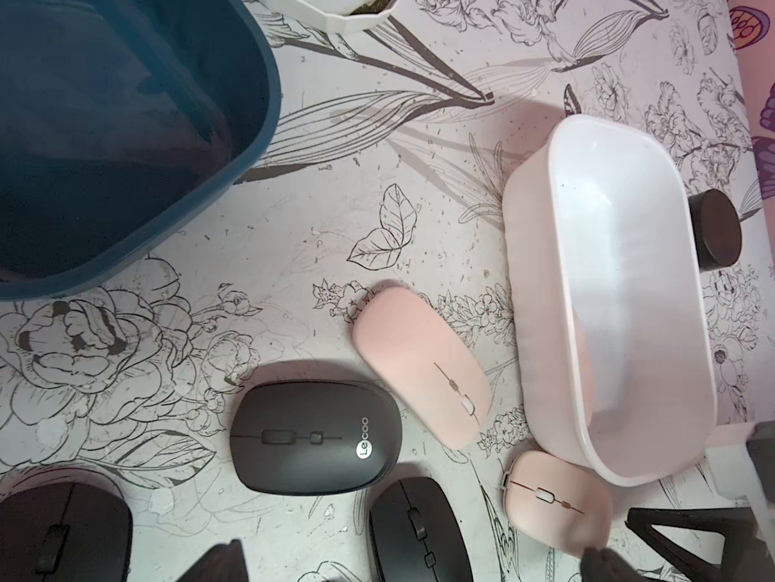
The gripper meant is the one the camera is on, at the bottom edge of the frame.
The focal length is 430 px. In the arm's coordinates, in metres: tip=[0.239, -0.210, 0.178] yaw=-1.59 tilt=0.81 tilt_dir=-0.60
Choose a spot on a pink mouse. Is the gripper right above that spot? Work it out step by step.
Pink mouse: pixel (404, 338)
Going straight down, the gripper lands at: (273, 481)
Gap right in the image ~ 0.075 m
Gap up in the image ~ 0.075 m
Image right, in the arm's axes = (cos(yaw), sin(yaw)) = (cos(-1.59), sin(-1.59)) = (-0.019, -1.000)
Image up, in the arm's axes = (-sin(yaw), cos(yaw)) = (1.000, -0.019)
Move = gap right * image right + gap up * image up = 0.075 * (-0.019, -1.000) + 0.075 * (1.000, -0.019) = (0.074, -0.076) m
Goal = tip + move = (0.239, -0.210) + (0.074, -0.076) = (0.313, -0.286) m
Distance to move = sqrt(0.074**2 + (-0.076)**2) = 0.106 m
Lined up (within 0.02 m)? 0.106 >= 0.02, so no
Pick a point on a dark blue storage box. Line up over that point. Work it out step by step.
Dark blue storage box: pixel (49, 92)
Going straight down, the gripper lands at: (273, 481)
Gap right in the image ~ -0.114 m
Gap up in the image ~ 0.179 m
Image right, in the arm's axes = (cos(yaw), sin(yaw)) = (cos(-1.59), sin(-1.59)) = (-0.019, -1.000)
Image up, in the arm's axes = (-sin(yaw), cos(yaw)) = (1.000, -0.019)
Move = gap right * image right + gap up * image up = -0.114 * (-0.019, -1.000) + 0.179 * (1.000, -0.019) = (0.181, 0.111) m
Goal = tip + move = (0.239, -0.210) + (0.181, 0.111) = (0.420, -0.099) m
Distance to move = sqrt(0.181**2 + 0.111**2) = 0.212 m
Lined up already (within 0.02 m)? 0.212 >= 0.02, so no
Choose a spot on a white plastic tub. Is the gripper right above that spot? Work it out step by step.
White plastic tub: pixel (604, 277)
Going straight down, the gripper lands at: (273, 481)
Gap right in the image ~ 0.286 m
Gap up in the image ~ 0.147 m
Image right, in the arm's axes = (cos(yaw), sin(yaw)) = (cos(-1.59), sin(-1.59)) = (-0.019, -1.000)
Image up, in the arm's axes = (-sin(yaw), cos(yaw)) = (1.000, -0.019)
Move = gap right * image right + gap up * image up = 0.286 * (-0.019, -1.000) + 0.147 * (1.000, -0.019) = (0.142, -0.289) m
Goal = tip + move = (0.239, -0.210) + (0.142, -0.289) = (0.381, -0.499) m
Distance to move = sqrt(0.142**2 + (-0.289)**2) = 0.322 m
Lined up (within 0.02 m)? 0.322 >= 0.02, so no
